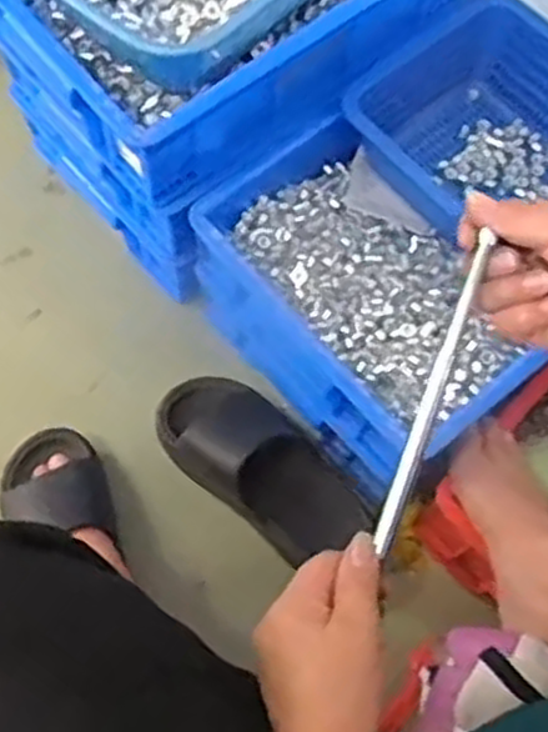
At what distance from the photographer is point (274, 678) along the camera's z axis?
0.48 meters

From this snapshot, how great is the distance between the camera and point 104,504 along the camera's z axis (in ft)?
2.88

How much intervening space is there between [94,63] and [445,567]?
594mm

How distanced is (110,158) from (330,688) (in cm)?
52.7

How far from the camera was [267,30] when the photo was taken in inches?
32.61

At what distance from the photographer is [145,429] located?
0.94 m

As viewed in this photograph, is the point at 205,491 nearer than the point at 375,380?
No

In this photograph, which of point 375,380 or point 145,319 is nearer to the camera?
point 375,380

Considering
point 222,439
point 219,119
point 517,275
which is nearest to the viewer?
point 517,275

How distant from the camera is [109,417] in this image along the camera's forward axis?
947 mm

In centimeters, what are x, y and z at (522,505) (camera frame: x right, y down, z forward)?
(19.6, 11.0, 73.6)

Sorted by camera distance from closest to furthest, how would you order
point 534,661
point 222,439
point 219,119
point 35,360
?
1. point 534,661
2. point 219,119
3. point 222,439
4. point 35,360

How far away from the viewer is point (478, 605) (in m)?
0.90

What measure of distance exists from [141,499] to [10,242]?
0.35 metres

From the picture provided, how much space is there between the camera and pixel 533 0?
3.003 ft

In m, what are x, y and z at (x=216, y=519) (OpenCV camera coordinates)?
(-0.059, 0.153, 0.906)

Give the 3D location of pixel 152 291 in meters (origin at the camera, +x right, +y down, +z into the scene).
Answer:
(-0.137, -0.084, 1.006)

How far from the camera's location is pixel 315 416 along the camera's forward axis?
87.1cm

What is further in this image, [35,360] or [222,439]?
[35,360]

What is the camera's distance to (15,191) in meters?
1.06

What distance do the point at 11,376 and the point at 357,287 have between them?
38.5cm

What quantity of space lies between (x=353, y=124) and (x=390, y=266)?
0.14 m

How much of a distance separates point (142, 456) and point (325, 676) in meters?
0.50
